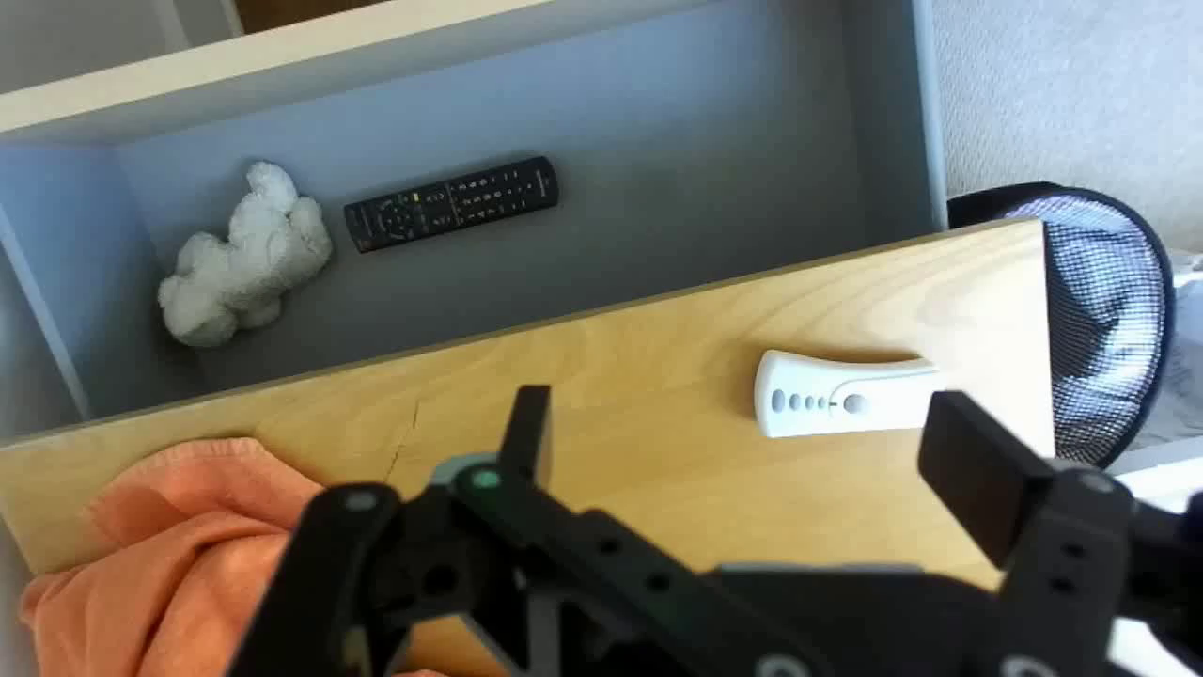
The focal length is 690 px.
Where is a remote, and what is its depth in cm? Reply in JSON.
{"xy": [411, 214], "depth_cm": 68.1}
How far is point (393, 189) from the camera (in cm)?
70.4
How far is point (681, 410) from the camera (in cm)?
51.7
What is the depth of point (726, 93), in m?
0.68
